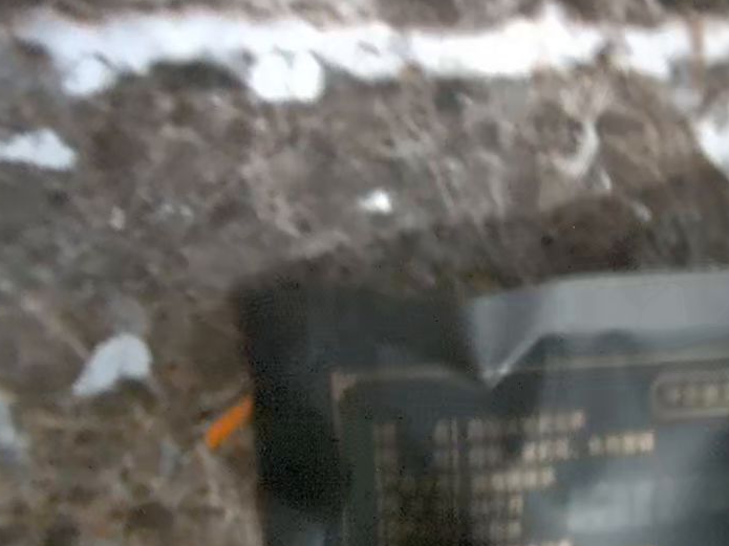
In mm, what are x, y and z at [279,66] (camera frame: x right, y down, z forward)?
(-9, -22, 82)

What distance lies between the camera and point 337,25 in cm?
8.3

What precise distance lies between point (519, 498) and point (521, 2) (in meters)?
0.06

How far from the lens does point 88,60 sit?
0.256 feet

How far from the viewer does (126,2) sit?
0.08m

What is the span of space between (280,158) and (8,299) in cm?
3.1

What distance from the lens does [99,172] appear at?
8.0 cm

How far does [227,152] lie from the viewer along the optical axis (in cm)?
8.2

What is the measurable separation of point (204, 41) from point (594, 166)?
0.05 meters

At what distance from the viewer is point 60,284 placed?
3.16 inches

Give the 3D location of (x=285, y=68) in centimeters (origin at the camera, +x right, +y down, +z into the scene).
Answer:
(-0.8, -2.1, 8.2)

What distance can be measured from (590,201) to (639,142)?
0.01 metres

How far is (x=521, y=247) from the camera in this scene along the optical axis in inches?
3.65

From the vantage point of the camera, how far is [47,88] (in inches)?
3.05

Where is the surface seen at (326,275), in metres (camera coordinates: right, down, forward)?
(-0.004, 0.000, 0.087)

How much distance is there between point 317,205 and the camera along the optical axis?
3.37 inches
